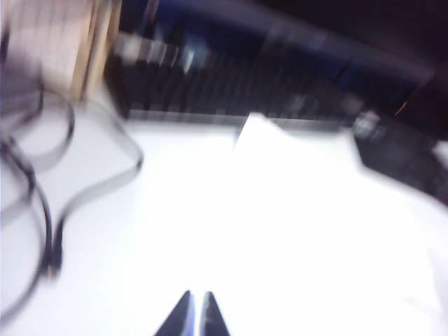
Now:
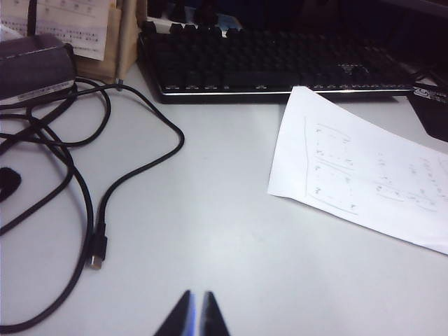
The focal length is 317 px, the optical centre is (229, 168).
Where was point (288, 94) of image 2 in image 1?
[245, 118]
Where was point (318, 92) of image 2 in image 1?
[272, 119]
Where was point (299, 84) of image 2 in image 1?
[255, 110]
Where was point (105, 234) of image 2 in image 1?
[61, 248]
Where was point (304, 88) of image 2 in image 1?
[260, 114]
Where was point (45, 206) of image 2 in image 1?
[5, 218]
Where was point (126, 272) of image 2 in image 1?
[78, 284]
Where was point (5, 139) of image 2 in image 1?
out of view
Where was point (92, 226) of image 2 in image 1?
[49, 240]
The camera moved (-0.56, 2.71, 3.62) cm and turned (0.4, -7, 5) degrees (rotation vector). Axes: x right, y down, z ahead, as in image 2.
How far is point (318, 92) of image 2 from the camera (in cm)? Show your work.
In image 1: (272, 119)
Lens distortion: small
Corrected for the turn = (272, 119) rotated by (-0.4, 7, -5) degrees = (308, 115)
Shift in y = 115 - 92 = 23 px
Pixels from centre = 115 - 168 = -53 px
Depth = (focal length × move down - pixels from centre × move ahead) / shift = (317 × 2.71 - (-53) × 3.62) / 23 = (859.07 - (-191.86)) / 23 = 1050.93 / 23 = 45.7 cm
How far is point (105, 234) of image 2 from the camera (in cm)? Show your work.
In image 1: (61, 248)
Lens distortion: small
Corrected for the turn = (61, 248) rotated by (-0.4, 7, -5) degrees = (115, 258)
Shift in y = 258 - 234 = 24 px
Pixels from centre = 258 - 168 = 90 px
Depth = (focal length × move down - pixels from centre × move ahead) / shift = (317 × 2.71 - 90 × 3.62) / 24 = (859.07 - 325.8) / 24 = 533.27 / 24 = 22.2 cm
